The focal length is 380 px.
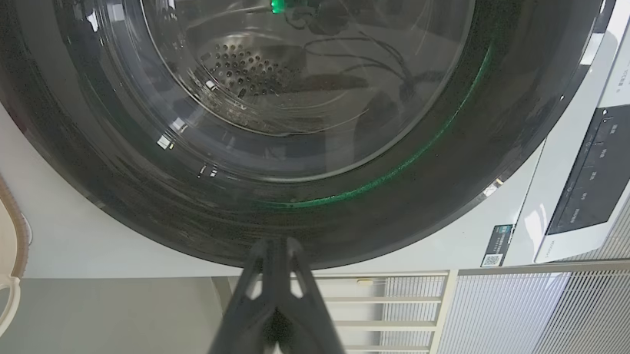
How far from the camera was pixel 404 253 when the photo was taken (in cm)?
39.6

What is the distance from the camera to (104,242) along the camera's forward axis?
0.394 metres

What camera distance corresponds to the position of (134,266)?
0.405 meters

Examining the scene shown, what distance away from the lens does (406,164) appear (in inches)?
14.36

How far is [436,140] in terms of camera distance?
348 millimetres

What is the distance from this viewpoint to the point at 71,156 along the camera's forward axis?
1.044 ft

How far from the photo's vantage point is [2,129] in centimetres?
34.5

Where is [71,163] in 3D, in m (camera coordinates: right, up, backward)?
(-0.221, 0.014, -0.319)

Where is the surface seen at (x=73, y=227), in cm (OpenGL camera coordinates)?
(-26.9, -5.5, -38.6)

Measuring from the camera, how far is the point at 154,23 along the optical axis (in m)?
0.326

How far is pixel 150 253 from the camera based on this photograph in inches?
15.72

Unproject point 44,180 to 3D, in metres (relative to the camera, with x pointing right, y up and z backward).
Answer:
(-0.285, -0.003, -0.366)
